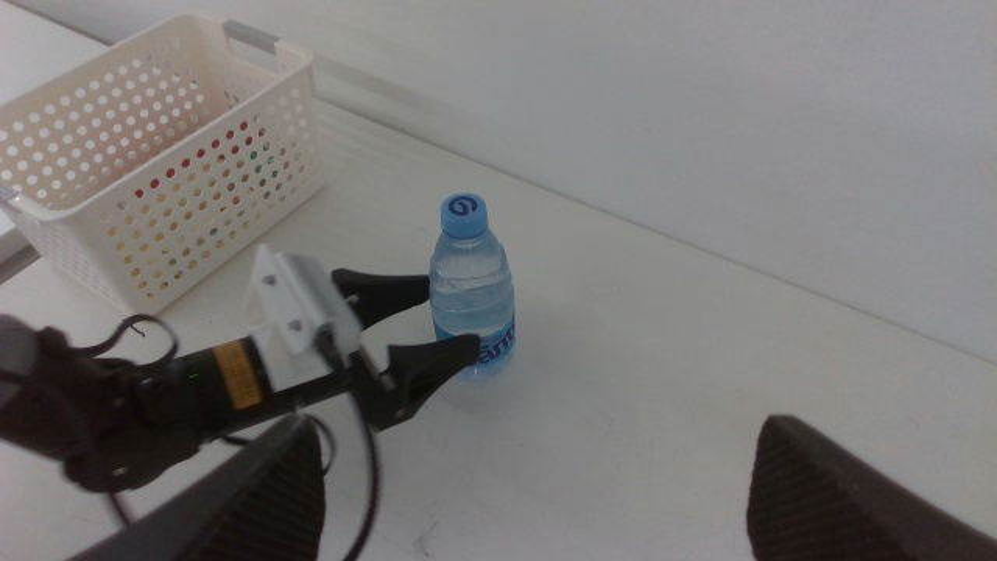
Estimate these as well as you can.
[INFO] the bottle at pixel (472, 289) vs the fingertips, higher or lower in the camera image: higher
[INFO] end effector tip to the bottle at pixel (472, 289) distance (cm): 38.2
